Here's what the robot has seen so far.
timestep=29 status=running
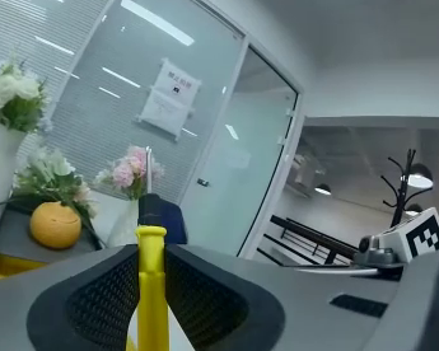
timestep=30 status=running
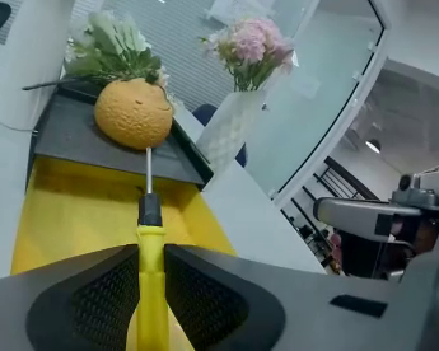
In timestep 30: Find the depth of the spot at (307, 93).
61.8 inches
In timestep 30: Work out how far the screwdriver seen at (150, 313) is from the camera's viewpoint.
3.9 inches
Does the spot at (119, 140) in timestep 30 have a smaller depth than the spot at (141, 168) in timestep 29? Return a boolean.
True
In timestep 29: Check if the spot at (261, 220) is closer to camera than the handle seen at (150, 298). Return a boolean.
False
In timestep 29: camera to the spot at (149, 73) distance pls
44.4 inches
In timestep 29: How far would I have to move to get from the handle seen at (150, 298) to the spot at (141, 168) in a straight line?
11.5 inches
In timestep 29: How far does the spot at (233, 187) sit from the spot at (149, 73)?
50.1 inches
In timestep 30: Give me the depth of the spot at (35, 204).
4.9 inches
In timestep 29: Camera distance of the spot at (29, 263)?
7.7 inches
